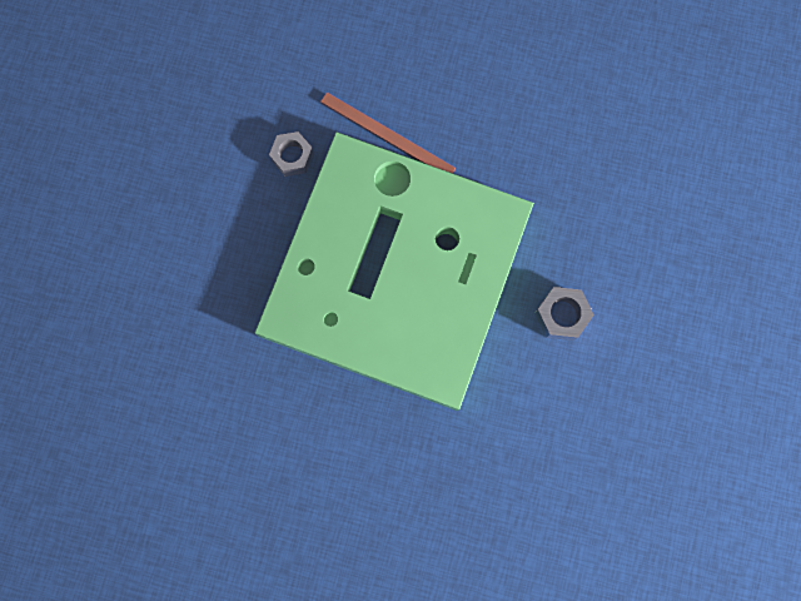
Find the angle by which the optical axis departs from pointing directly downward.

10 degrees

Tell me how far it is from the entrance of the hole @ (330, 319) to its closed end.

4 millimeters

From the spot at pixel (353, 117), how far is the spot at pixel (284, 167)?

61 millimeters

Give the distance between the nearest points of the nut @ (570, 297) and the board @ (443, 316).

27 millimeters

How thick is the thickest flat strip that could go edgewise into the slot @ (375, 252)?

17 millimeters

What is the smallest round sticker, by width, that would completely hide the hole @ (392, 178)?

25 millimeters

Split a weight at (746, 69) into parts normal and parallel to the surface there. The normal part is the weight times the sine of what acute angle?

90 degrees

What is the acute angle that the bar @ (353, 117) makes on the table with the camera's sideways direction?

32 degrees

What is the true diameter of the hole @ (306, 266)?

12 millimeters

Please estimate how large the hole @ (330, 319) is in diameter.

10 millimeters

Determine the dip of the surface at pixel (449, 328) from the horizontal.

0 degrees

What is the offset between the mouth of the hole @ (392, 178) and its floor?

8 millimeters

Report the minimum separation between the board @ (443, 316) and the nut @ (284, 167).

12 millimeters

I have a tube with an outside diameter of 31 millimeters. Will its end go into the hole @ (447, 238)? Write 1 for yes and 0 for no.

0

